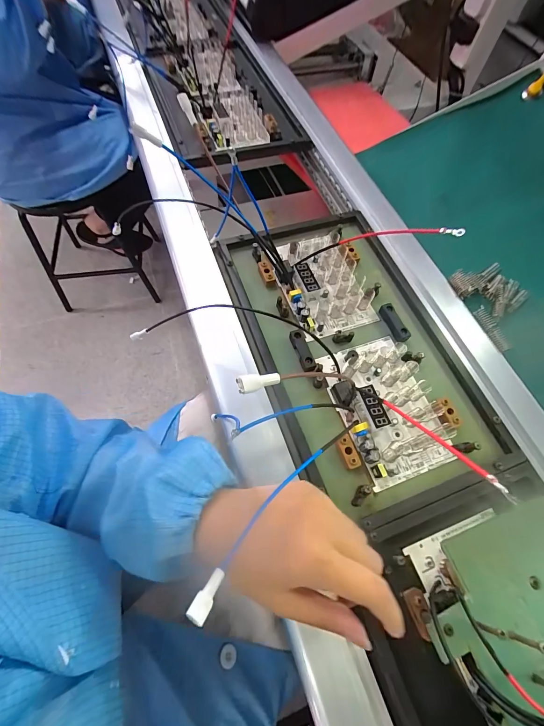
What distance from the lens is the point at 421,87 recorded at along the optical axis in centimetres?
76.5

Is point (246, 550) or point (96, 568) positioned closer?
point (246, 550)

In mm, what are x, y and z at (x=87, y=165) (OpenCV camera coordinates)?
(-431, -459, 742)

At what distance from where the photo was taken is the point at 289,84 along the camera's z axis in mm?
534

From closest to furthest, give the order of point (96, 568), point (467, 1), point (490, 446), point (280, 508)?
point (280, 508) < point (96, 568) < point (490, 446) < point (467, 1)

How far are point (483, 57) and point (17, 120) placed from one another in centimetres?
102.6

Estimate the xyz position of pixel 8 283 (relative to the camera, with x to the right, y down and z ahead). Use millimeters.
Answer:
(-1034, -313, 1249)

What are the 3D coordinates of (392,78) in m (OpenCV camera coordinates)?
(0.278, -0.656, 0.734)

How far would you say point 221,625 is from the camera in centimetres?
35.2

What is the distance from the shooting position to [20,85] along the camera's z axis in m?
0.595

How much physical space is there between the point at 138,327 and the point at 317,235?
1020mm

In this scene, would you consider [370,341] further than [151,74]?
No

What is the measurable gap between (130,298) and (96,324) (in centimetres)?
15.7

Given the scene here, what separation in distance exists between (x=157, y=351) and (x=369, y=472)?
1.037m

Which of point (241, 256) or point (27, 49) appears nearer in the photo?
point (241, 256)

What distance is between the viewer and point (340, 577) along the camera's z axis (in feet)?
0.608

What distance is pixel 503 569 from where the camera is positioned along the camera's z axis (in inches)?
8.83

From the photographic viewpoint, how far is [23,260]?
1284 millimetres

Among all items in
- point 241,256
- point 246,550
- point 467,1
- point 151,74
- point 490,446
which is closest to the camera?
point 246,550

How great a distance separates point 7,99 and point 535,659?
106.5 centimetres

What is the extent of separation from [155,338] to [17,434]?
0.955 meters

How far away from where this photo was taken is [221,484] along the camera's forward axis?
0.244m

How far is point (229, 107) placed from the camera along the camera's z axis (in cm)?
52.3
